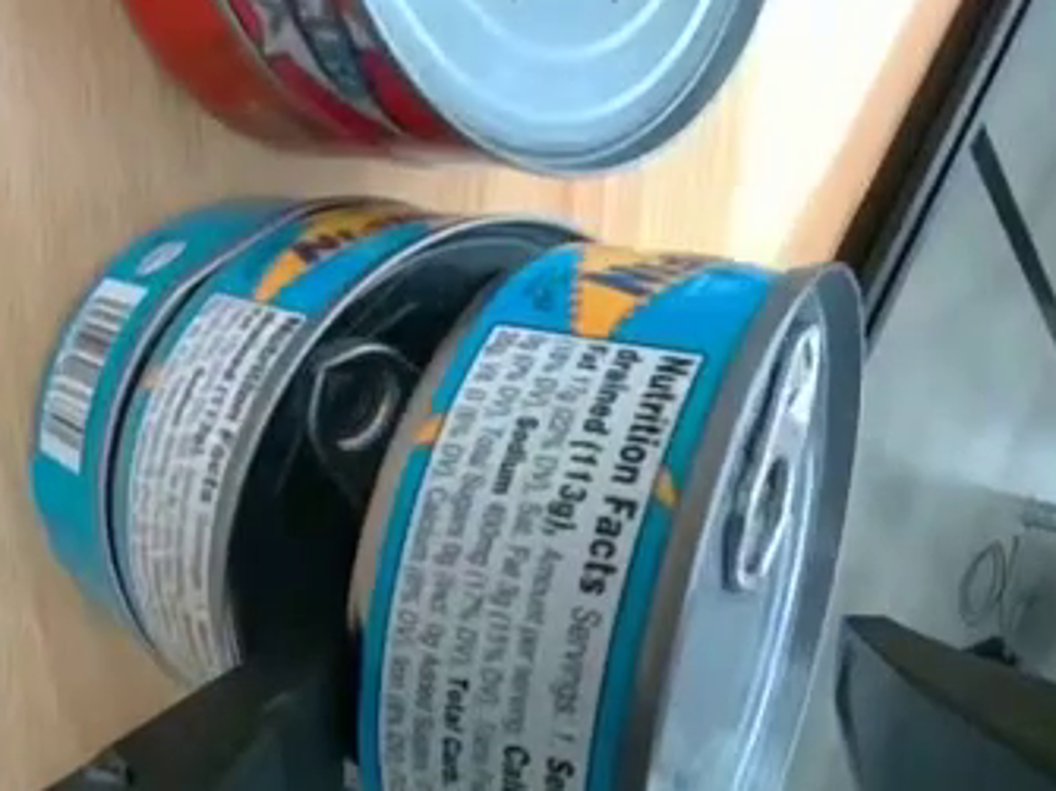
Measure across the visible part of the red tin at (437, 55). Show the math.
Physical size ≈ 9.0 cm
Opposite edges: (152, 55), (739, 55)
Size in the image = 739 - 152 = 587 px
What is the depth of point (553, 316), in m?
0.102
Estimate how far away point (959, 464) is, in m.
2.479
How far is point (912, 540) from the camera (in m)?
2.410
